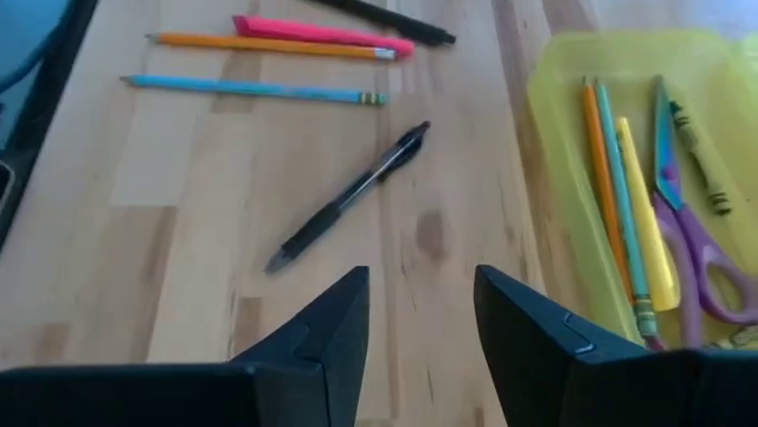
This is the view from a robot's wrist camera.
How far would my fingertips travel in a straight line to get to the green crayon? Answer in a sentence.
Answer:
Distance is 26.3 cm.
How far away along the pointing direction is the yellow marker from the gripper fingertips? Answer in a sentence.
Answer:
It's 11.8 cm.
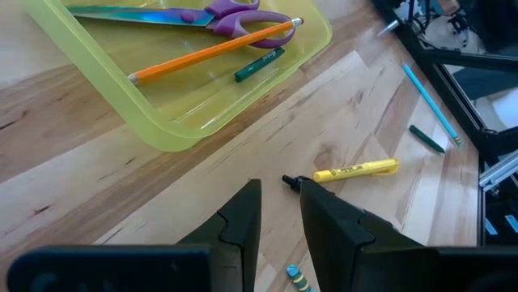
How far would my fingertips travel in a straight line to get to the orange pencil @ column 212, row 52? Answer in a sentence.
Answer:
Distance is 12.6 cm.
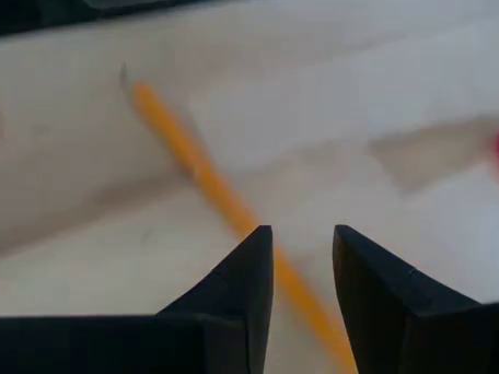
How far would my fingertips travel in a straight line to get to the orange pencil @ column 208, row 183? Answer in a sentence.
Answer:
Distance is 4.9 cm.
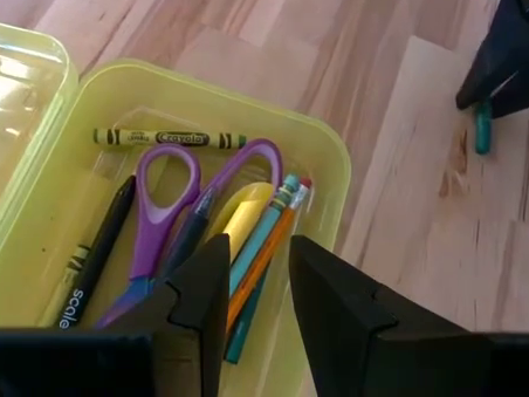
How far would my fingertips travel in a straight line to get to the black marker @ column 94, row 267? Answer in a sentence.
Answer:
Distance is 11.0 cm.
